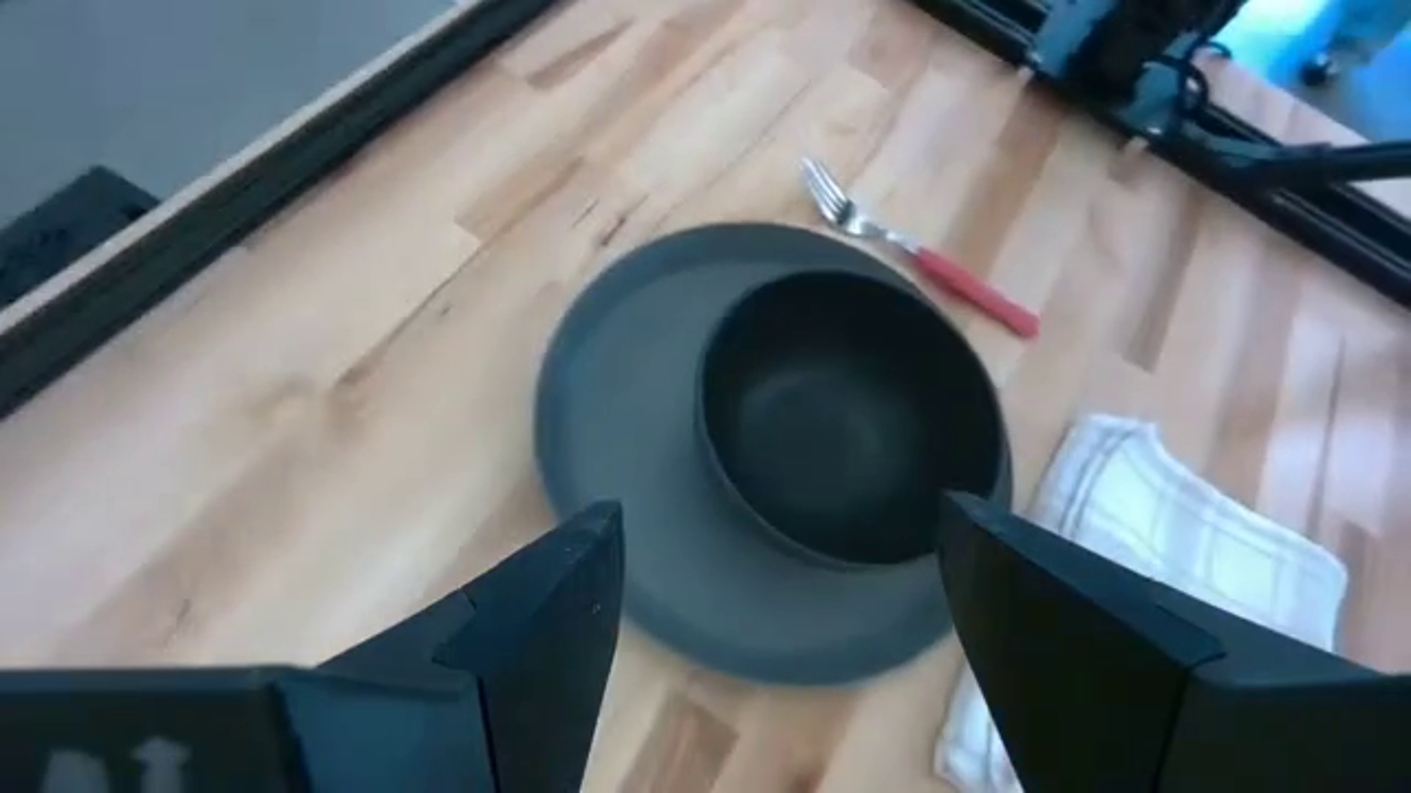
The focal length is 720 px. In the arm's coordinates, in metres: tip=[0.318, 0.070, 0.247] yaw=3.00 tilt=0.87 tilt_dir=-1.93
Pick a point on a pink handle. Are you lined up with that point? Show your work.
Pink handle: pixel (942, 272)
Spot straight below the gripper: (602, 700)
Offset right in the picture ≈ 0.205 m
Offset up in the picture ≈ 0.266 m
Picture right, in the arm's axes = (cos(yaw), sin(yaw)) = (cos(3.00), sin(3.00)) = (-0.990, 0.141)
Picture up, in the arm's axes = (-sin(yaw), cos(yaw)) = (-0.141, -0.990)
Move = offset right * picture right + offset up * picture up = 0.205 * (-0.990, 0.141) + 0.266 * (-0.141, -0.990) = (-0.240, -0.234) m
Target = tip + move = (0.318, 0.070) + (-0.240, -0.234) = (0.078, -0.164) m
Distance to move = sqrt((-0.240)^2 + (-0.234)^2) = 0.335 m
Lined up (within 0.02 m)? 0.335 >= 0.02, so no
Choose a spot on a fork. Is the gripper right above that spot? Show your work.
Fork: pixel (841, 210)
Spot straight below the gripper: (602, 700)
Offset right in the picture ≈ 0.137 m
Offset up in the picture ≈ 0.307 m
Picture right, in the arm's axes = (cos(yaw), sin(yaw)) = (cos(3.00), sin(3.00)) = (-0.990, 0.141)
Picture up, in the arm's axes = (-sin(yaw), cos(yaw)) = (-0.141, -0.990)
Move = offset right * picture right + offset up * picture up = 0.137 * (-0.990, 0.141) + 0.307 * (-0.141, -0.990) = (-0.179, -0.285) m
Target = tip + move = (0.318, 0.070) + (-0.179, -0.285) = (0.139, -0.215) m
Distance to move = sqrt((-0.179)^2 + (-0.285)^2) = 0.337 m
Lined up (within 0.02 m)? 0.337 >= 0.02, so no
